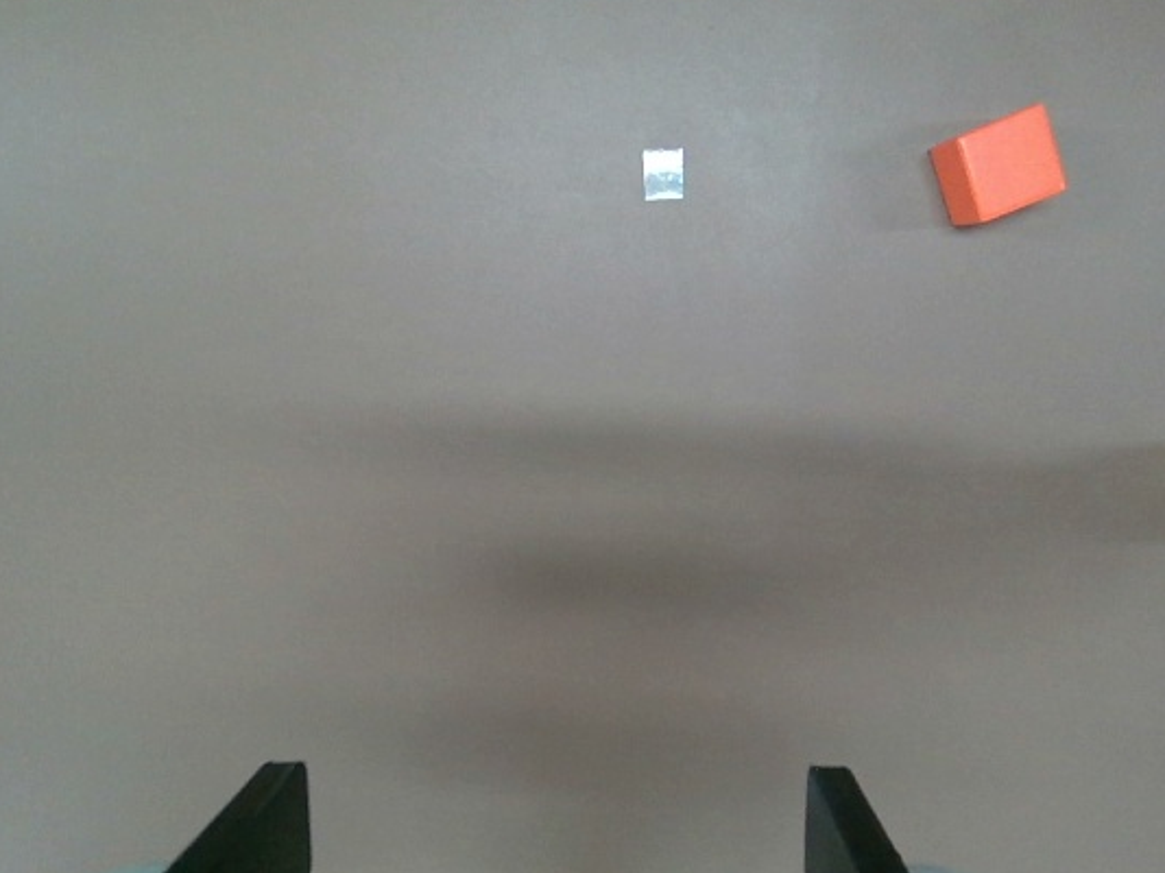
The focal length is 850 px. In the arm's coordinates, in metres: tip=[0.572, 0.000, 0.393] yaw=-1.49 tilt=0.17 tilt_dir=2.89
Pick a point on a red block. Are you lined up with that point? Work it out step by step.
Red block: pixel (1002, 166)
Where the gripper would land: (632, 406)
Error right in the picture ≈ 0.209 m
Error up in the picture ≈ 0.141 m
Picture right, in the arm's axes = (cos(yaw), sin(yaw)) = (cos(-1.49), sin(-1.49)) = (0.081, -0.997)
Picture up, in the arm's axes = (-sin(yaw), cos(yaw)) = (0.997, 0.081)
Move = error right × picture right + error up × picture up = 0.209 × (0.081, -0.997) + 0.141 × (0.997, 0.081) = (0.158, -0.197) m
New position = tip + move = (0.572, 0.000) + (0.158, -0.197) = (0.730, -0.197) m
Length of the move = √(0.158² + (-0.197)²) = 0.253 m
Lined up (within 0.02 m)? 0.253 ≥ 0.02, so no
